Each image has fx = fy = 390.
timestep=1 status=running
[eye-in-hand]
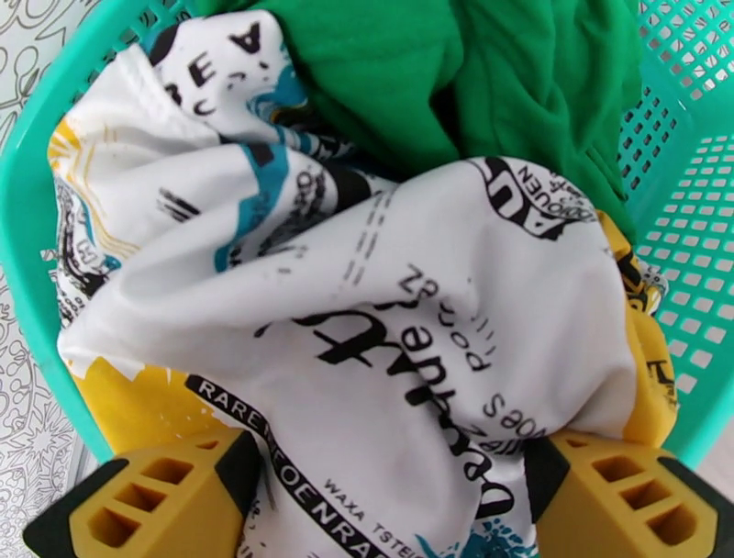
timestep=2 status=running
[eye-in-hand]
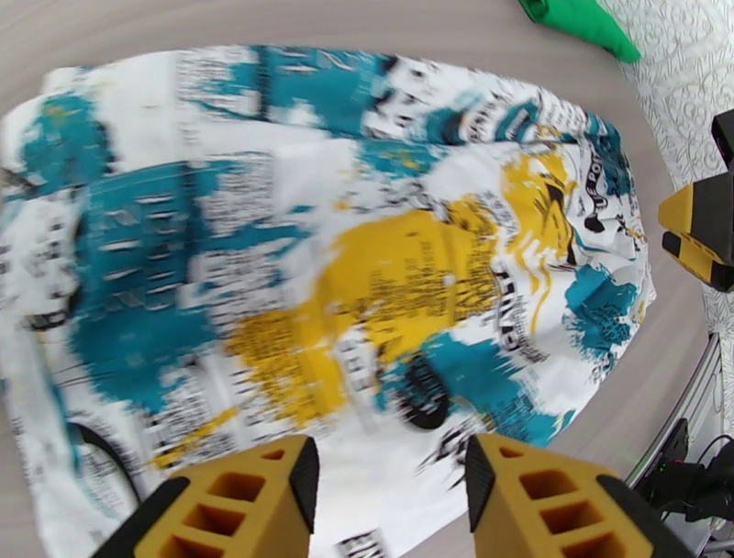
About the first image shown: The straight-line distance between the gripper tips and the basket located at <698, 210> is 18.6cm.
